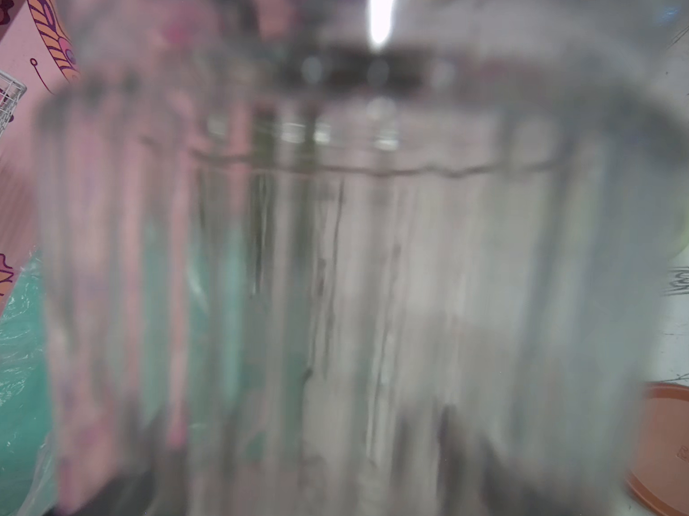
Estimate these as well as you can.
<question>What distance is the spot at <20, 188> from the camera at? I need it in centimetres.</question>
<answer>I'd say 37 centimetres.</answer>
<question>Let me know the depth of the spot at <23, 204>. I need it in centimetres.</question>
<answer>Its depth is about 37 centimetres.</answer>
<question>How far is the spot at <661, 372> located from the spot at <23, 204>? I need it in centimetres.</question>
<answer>Just about 71 centimetres.</answer>
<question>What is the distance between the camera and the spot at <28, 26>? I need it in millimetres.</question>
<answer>Around 378 millimetres.</answer>
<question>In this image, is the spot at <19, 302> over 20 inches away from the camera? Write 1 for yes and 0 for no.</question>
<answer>0</answer>
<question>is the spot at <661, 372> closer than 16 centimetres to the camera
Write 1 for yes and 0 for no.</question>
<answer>0</answer>
